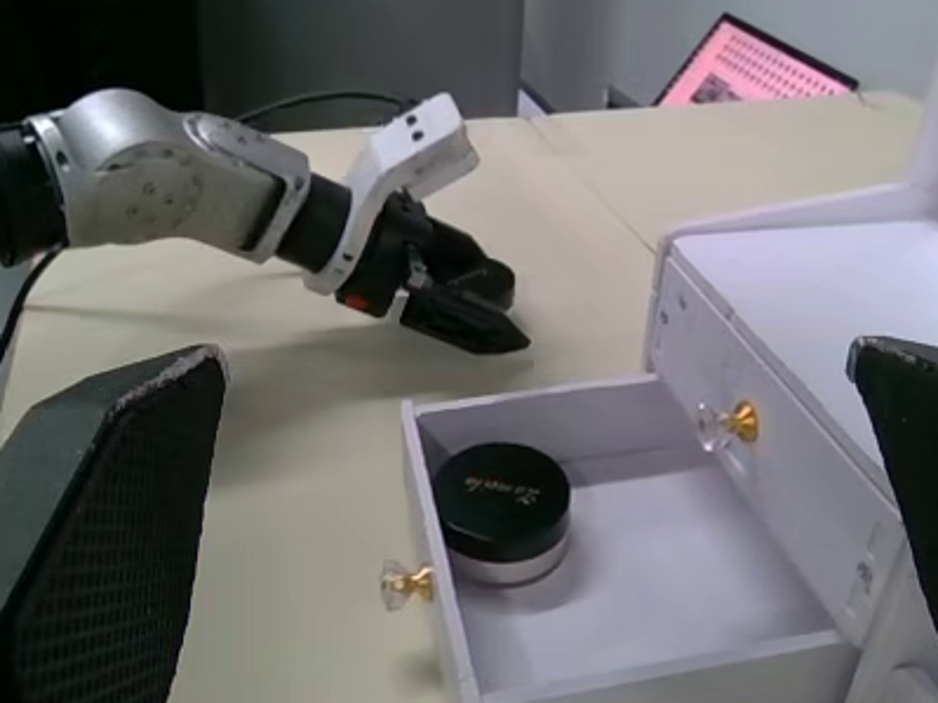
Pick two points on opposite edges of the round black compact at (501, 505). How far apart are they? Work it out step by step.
Physical span ≈ 5.3 cm
Opposite edges: (501, 445), (501, 584)
Span in the image = 584 - 445 = 139 px
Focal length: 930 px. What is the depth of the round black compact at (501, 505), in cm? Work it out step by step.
Distance = focal length * physical span / span in the image = 930 * 5.3 / 139 = 35.5 cm
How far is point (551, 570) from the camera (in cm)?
34.3
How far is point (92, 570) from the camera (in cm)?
6.7
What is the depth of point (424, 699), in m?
0.306
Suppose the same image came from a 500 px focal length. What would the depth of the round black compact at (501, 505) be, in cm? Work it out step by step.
Distance = focal length * physical span / span in the image = 500 * 5.3 / 139 = 19.1 cm
